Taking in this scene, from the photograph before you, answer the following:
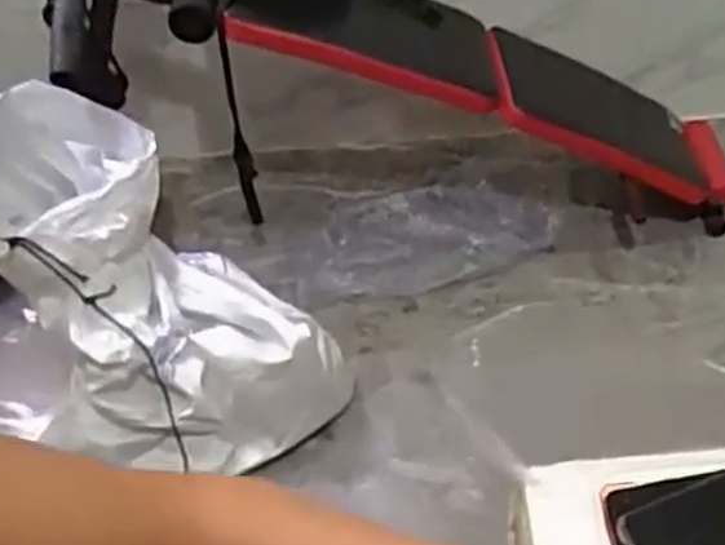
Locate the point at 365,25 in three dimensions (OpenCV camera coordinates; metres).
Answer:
(0.007, -0.413, 1.591)

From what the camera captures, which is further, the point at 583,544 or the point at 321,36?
the point at 321,36

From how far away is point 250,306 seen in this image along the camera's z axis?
1.559 m

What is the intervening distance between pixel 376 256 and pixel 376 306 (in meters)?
0.118

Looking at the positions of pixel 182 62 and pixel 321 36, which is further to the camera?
pixel 182 62

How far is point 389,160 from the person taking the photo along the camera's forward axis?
2147 millimetres

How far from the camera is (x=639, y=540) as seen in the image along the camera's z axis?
52.8cm

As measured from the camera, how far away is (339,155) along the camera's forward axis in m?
2.131

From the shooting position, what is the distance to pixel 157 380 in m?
1.478

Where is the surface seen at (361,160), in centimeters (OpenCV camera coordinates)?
(0.0, -24.9, 211.7)

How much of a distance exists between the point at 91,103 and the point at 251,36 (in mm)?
313

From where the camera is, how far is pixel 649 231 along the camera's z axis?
183.8 cm

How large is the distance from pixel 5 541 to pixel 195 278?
4.152ft

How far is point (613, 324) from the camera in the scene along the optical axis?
5.670 ft

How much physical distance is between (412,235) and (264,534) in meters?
1.450

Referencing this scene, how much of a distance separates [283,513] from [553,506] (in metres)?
0.238

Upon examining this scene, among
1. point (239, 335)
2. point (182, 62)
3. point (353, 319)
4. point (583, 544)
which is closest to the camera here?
point (583, 544)

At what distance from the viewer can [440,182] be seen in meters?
1.987

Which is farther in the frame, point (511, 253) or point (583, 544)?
point (511, 253)

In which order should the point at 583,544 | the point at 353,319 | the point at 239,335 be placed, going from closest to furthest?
the point at 583,544 < the point at 239,335 < the point at 353,319

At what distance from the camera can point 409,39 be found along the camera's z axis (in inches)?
64.18

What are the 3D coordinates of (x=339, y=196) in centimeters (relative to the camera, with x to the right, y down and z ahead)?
(-4.6, -15.7, 198.6)

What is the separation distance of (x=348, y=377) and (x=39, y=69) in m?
0.783
